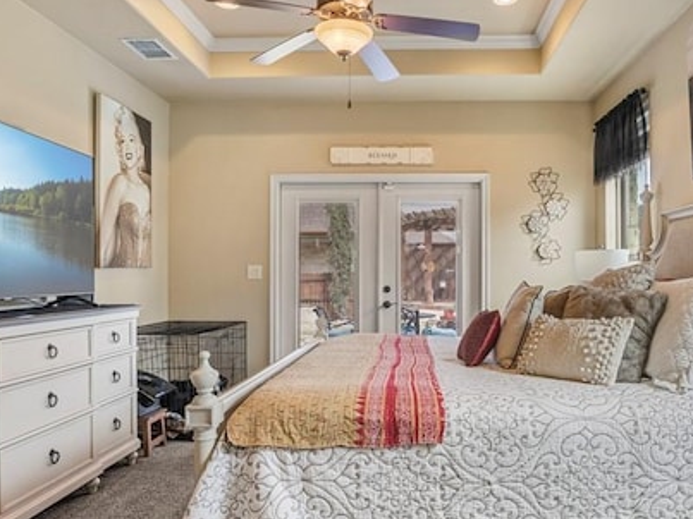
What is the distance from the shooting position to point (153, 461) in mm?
3430

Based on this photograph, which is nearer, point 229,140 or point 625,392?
point 625,392

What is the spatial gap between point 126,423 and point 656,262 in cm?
326

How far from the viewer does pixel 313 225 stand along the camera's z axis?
195 inches

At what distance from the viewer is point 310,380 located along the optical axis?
1859 mm

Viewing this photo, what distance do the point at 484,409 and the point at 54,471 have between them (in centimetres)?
210

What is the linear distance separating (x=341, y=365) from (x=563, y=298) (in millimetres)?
1027

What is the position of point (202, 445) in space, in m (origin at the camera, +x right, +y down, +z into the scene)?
(-0.41, 0.55, 1.60)

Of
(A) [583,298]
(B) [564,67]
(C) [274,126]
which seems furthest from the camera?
(C) [274,126]

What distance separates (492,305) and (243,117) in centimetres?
275

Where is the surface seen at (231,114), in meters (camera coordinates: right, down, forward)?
(-0.99, -1.27, 4.95)

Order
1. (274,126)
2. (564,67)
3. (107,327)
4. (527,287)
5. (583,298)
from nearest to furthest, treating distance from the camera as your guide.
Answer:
(583,298) → (527,287) → (107,327) → (564,67) → (274,126)

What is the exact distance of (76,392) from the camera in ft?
9.15

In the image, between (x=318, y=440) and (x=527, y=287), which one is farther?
(x=527, y=287)

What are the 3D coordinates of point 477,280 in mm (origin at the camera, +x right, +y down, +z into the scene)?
(1173, 195, 4717)

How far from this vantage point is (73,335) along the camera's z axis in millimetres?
2764

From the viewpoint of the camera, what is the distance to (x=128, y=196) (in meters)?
4.25

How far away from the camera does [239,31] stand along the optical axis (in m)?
4.16

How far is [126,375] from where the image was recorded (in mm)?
3247

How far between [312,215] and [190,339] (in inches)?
59.4

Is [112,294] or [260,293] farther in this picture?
[260,293]

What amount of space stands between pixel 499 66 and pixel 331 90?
53.1 inches

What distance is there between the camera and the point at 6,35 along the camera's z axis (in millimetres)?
3075
